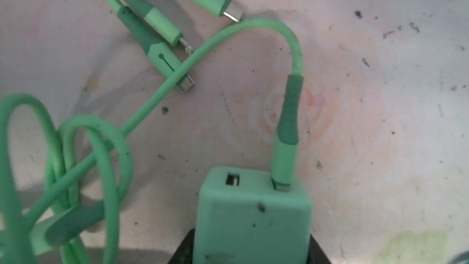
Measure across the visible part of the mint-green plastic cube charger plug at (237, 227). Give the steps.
True size ~ 3.8 cm
Edges: (196, 224), (309, 234)
Size in the image = sqrt((309 - 196)**2 + (234 - 224)**2) = 113 px
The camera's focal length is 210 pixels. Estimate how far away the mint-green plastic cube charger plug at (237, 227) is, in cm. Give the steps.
Depth = focal length * true size / size in the image = 210 * 3.8 / 113 = 7.1 cm
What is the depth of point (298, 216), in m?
0.07
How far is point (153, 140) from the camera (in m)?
0.09
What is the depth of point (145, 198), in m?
0.10
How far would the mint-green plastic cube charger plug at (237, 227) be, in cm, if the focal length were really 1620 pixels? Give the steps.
Depth = focal length * true size / size in the image = 1620 * 3.8 / 113 = 54.5 cm
